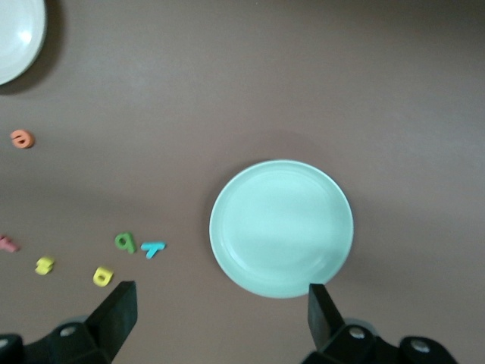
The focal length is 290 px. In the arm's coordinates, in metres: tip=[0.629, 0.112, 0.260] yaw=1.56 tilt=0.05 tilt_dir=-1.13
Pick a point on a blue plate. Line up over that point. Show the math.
Blue plate: at (282, 227)
Where the gripper would land: (242, 200)
Offset right in the image: about 0.055 m
Offset up in the image: about -0.040 m
Image right, in the arm's axes = (cos(yaw), sin(yaw)) = (cos(1.56), sin(1.56)) = (0.011, 1.000)
Image up, in the arm's axes = (-sin(yaw), cos(yaw)) = (-1.000, 0.011)
Move = offset right * image right + offset up * image up = 0.055 * (0.011, 1.000) + (-0.040) * (-1.000, 0.011) = (0.041, 0.055) m
New position = tip + move = (0.629, 0.112) + (0.041, 0.055) = (0.670, 0.167) m
Length of the move = sqrt(0.041^2 + 0.055^2) = 0.069 m
Already lined up (within 0.02 m)? 0.069 >= 0.02, so no
